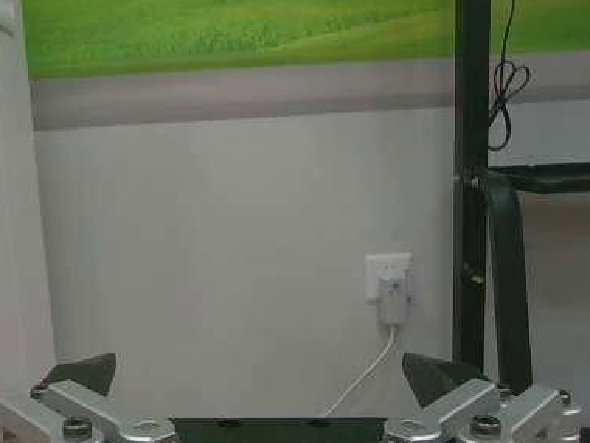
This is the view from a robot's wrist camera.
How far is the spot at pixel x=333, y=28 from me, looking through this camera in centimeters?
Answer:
about 106.7 centimeters
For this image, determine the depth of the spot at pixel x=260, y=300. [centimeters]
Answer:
about 112.3 centimeters
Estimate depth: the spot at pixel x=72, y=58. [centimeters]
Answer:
about 100.6 centimeters
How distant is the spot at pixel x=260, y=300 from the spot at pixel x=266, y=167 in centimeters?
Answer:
about 24.4 centimeters
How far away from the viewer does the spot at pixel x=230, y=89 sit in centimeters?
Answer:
about 105.6 centimeters
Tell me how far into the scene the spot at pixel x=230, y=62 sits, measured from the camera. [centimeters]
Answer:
about 104.9 centimeters
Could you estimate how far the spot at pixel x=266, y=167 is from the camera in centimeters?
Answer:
about 108.6 centimeters
